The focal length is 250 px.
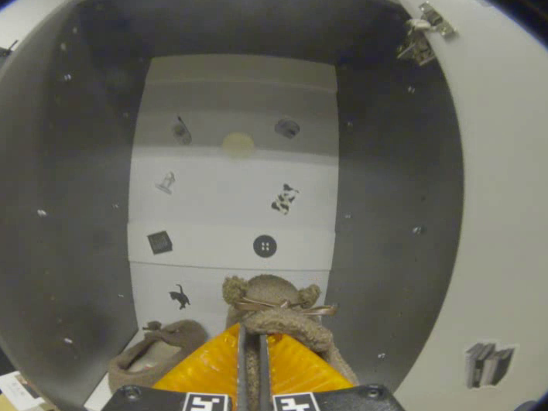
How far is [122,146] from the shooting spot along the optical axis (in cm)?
33.4

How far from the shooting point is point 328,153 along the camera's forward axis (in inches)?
16.40

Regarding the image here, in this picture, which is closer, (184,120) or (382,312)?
(382,312)

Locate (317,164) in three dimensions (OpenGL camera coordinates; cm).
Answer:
(7.3, 7.9, -41.3)

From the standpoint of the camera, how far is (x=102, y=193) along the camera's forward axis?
28.5cm

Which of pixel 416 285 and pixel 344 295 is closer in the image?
pixel 416 285

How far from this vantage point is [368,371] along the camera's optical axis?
0.221m

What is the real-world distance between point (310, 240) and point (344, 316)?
5.84 inches

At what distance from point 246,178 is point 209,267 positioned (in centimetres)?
17.2

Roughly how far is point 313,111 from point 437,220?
1.038ft

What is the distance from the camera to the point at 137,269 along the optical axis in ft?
1.206

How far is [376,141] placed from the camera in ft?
0.964

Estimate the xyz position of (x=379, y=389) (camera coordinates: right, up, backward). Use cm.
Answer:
(4.1, -7.3, -6.2)

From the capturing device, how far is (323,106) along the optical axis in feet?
1.379

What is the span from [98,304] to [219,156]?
12.21 inches

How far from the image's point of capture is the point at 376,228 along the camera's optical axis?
0.281 m

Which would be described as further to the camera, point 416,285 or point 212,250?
point 212,250
